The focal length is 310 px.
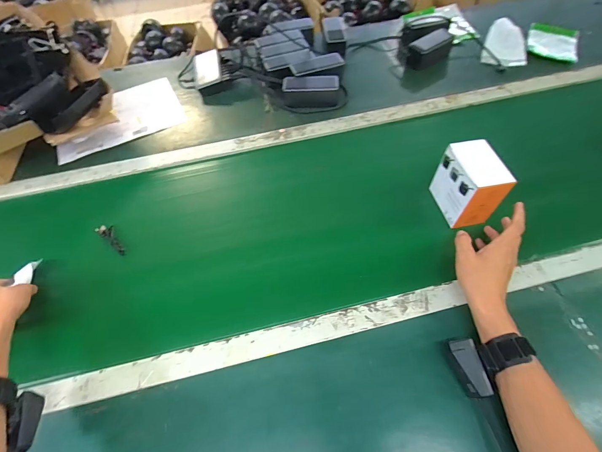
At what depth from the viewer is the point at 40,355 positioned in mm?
444

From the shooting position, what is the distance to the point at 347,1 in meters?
1.69

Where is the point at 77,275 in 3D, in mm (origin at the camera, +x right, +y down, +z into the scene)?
(-406, 91, 557)

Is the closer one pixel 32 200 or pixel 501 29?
pixel 32 200

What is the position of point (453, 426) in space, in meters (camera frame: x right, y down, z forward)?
(0.195, 0.256, 0.392)

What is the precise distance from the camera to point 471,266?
1.464 ft

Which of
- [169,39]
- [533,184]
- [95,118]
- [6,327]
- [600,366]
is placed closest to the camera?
[6,327]

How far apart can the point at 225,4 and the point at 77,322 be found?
1.77 metres

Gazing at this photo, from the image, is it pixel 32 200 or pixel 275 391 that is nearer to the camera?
pixel 275 391

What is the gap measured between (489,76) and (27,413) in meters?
1.10

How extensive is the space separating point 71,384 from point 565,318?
721mm

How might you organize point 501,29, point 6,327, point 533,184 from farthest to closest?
point 533,184, point 501,29, point 6,327

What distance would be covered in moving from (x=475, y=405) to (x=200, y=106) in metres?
0.81

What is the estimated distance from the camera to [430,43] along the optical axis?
2.569 feet

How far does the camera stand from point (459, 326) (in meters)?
0.45

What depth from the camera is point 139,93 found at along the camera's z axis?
0.80m

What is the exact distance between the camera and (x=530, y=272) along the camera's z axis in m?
0.49

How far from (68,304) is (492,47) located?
1.15 m

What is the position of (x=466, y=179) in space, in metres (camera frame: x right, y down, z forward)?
(0.263, -0.073, 0.489)

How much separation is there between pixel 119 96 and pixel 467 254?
0.88 m

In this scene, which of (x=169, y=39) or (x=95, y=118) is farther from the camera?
(x=169, y=39)

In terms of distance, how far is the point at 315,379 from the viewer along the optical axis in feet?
1.41

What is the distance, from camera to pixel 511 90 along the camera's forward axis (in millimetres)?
748
